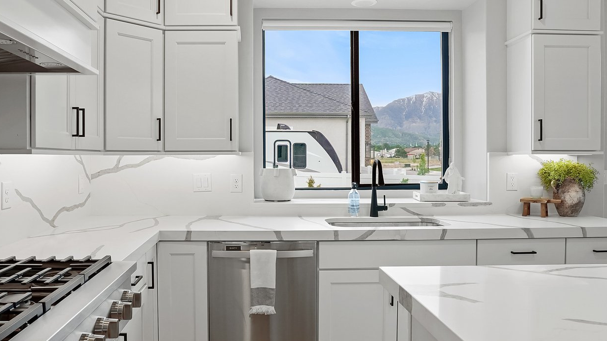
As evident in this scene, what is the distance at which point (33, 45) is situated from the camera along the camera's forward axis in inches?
48.1

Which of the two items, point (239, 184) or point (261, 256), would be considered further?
point (239, 184)

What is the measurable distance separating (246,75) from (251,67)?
64 mm

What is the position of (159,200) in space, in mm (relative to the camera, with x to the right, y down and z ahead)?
(-926, 191, 3145)

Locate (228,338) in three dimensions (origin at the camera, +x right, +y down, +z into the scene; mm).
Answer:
(-402, 896, 2646)

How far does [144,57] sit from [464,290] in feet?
7.12

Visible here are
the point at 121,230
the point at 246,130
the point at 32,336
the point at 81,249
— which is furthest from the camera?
the point at 246,130

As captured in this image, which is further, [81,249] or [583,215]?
[583,215]

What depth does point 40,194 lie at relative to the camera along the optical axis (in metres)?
2.37

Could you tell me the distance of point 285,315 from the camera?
105 inches

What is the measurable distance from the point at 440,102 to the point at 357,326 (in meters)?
1.88

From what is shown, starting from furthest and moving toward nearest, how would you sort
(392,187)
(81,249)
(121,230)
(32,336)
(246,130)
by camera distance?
(392,187)
(246,130)
(121,230)
(81,249)
(32,336)

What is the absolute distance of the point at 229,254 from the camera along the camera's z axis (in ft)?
8.53

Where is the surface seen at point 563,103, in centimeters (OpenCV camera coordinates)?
(157, -41, 320)

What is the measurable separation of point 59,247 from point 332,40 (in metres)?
2.45

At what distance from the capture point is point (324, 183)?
367 cm

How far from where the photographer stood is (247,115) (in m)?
3.18

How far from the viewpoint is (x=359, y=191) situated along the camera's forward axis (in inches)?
142

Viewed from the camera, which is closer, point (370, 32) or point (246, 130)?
point (246, 130)

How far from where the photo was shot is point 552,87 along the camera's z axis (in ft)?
10.4

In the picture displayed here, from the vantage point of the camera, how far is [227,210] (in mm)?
3199

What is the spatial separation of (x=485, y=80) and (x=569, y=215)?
1.00 meters

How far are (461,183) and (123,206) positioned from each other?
2243 millimetres
